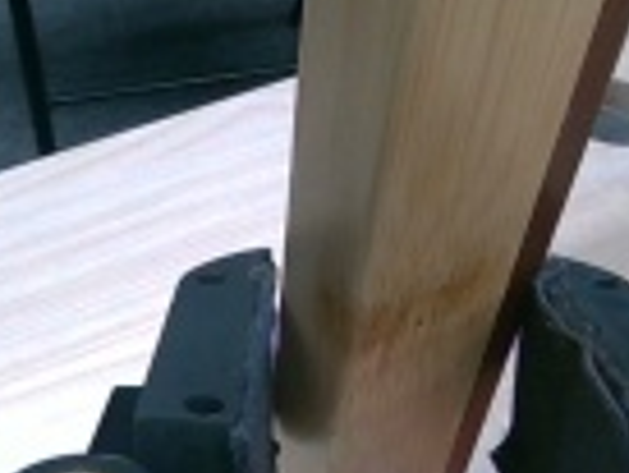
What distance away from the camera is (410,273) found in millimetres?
87

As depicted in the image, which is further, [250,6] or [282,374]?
[250,6]

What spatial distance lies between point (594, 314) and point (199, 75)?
1.464 m

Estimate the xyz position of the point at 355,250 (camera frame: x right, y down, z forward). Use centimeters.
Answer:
(0.4, 0.1, 8.4)

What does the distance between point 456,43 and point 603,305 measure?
1.38 inches

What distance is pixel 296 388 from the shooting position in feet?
0.345

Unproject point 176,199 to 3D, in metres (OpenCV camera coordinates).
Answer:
(-0.052, -0.014, 0.382)

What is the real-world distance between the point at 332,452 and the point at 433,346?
0.056 feet

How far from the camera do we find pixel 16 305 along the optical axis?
33.9 cm

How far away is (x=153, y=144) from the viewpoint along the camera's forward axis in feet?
1.331

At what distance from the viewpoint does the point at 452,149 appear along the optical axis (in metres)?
0.079

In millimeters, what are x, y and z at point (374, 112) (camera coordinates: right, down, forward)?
(5, -9, 76)

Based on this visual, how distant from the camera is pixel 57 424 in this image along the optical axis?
0.305 metres

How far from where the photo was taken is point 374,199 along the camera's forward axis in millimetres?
81

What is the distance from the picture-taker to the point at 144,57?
5.065 ft

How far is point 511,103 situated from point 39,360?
0.271 m

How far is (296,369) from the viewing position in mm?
103

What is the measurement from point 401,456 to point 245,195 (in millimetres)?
278
